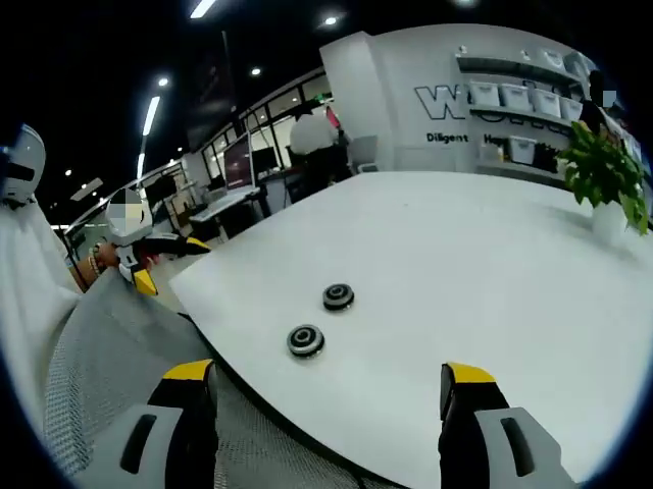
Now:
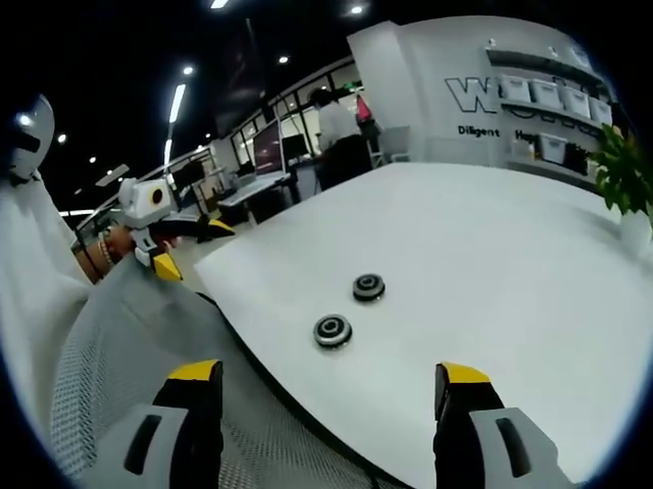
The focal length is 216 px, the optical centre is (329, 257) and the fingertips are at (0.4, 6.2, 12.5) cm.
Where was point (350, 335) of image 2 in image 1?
[322, 343]
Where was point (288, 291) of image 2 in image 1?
[260, 304]
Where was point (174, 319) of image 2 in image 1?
[153, 330]
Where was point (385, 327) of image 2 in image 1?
[356, 334]
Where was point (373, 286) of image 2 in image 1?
[343, 295]
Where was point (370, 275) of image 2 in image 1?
[339, 285]
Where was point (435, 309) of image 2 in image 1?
[405, 313]
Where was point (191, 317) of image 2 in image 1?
[168, 329]
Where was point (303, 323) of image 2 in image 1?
[276, 334]
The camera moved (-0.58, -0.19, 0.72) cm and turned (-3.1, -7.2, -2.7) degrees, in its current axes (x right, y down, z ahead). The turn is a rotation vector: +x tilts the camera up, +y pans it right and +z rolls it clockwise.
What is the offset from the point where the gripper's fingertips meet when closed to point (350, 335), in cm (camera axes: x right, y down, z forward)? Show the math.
Same point in image 1: (322, 343)
Lens distortion: small
Without the rotation = (322, 343) rotated by (3.1, 7.2, 2.7) degrees = (345, 330)
Parallax in x = 345 - 350 = -5 px, too small to triangulate
Estimated depth: about 23.0 cm
Right of the camera: about 2.3 cm
Down from the camera: about 8.8 cm
Offset = (right, down, depth) - fingertips = (2.3, 8.8, 23.0) - (0.4, 6.2, 12.5) = (1.9, 2.6, 10.5) cm
Would the fingertips close on that exact spot? no
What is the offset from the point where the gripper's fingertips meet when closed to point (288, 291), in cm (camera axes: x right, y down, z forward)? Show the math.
Same point in image 1: (260, 304)
Lens distortion: small
Without the rotation = (260, 304) rotated by (3.1, 7.2, 2.7) degrees = (288, 288)
Parallax in y = 288 - 291 = -3 px, too small to triangulate
Estimated depth: about 34.2 cm
Right of the camera: about -6.7 cm
Down from the camera: about 5.7 cm
Offset = (right, down, depth) - fingertips = (-6.7, 5.7, 34.2) - (0.4, 6.2, 12.5) = (-7.1, -0.5, 21.7) cm
Would the fingertips close on that exact spot? no
